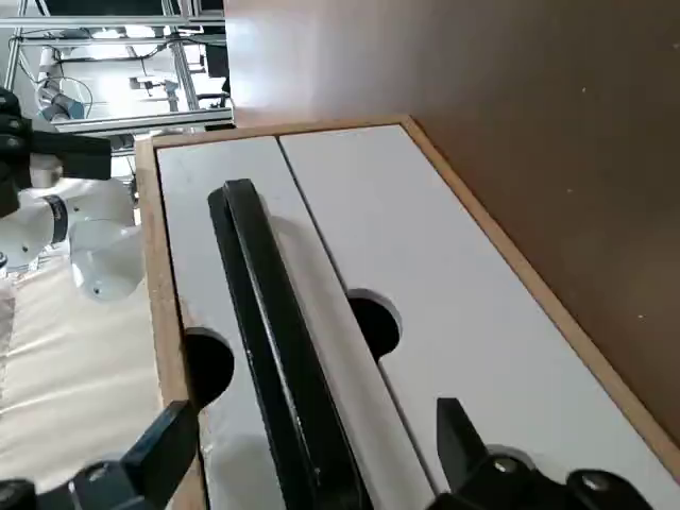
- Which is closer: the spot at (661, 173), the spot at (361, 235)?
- I'd say the spot at (661, 173).
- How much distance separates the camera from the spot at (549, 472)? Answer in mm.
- About 167 mm from the camera.
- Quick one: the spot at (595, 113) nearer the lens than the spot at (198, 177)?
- Yes
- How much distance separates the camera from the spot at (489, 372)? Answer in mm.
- Approximately 194 mm.
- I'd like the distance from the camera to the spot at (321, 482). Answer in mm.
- 129 mm, roughly.
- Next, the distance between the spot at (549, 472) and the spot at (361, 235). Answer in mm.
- It's about 145 mm.
